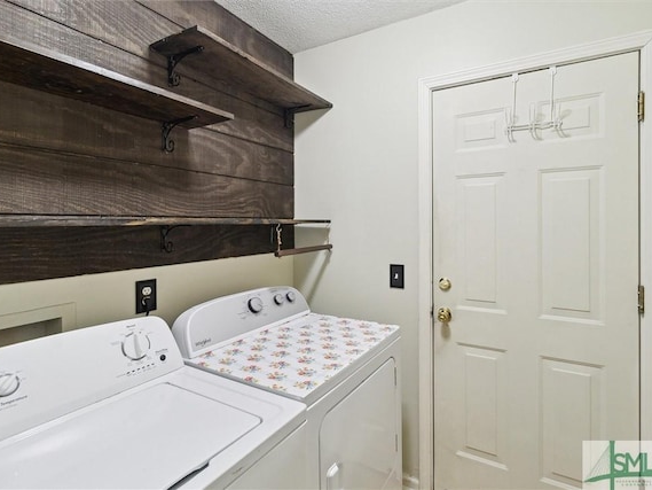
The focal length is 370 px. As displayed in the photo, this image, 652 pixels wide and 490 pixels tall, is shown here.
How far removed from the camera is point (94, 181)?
130 cm

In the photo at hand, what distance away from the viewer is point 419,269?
1.85 meters

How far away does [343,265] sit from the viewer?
210 centimetres

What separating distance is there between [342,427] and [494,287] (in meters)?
0.97

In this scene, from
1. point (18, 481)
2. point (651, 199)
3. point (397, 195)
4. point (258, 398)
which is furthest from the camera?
point (397, 195)

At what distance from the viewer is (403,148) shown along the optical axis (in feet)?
6.17

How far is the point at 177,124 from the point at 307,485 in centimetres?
136

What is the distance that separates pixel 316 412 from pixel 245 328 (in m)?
0.60

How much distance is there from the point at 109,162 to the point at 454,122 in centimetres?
148

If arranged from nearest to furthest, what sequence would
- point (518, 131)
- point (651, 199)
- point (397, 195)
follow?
point (651, 199) → point (518, 131) → point (397, 195)

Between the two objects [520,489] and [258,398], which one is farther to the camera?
[520,489]

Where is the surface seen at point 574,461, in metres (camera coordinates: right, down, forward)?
(1.07, 0.93, 1.57)

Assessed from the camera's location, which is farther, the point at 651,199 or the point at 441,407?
the point at 441,407

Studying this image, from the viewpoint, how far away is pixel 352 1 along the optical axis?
172 cm

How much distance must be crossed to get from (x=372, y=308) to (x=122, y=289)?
121 centimetres

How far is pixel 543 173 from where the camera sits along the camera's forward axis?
1588 millimetres

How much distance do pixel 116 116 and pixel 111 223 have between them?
496 mm

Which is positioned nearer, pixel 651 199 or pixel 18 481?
pixel 18 481

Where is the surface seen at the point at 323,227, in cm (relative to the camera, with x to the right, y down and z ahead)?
(-1, -10, 215)

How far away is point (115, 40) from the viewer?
1.35 meters

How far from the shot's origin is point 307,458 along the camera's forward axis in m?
1.05

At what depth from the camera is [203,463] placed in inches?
31.1

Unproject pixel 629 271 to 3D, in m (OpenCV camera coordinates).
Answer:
(1.21, 0.10, 1.45)
